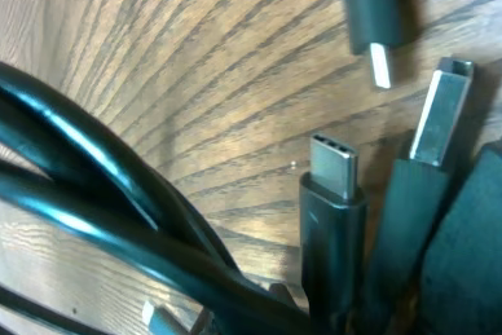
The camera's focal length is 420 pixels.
Operator: Guess how far the silver connector @ (452, 79) is from the lens. (in meters) A rough figure will do.
Robot: 0.06 m or so.
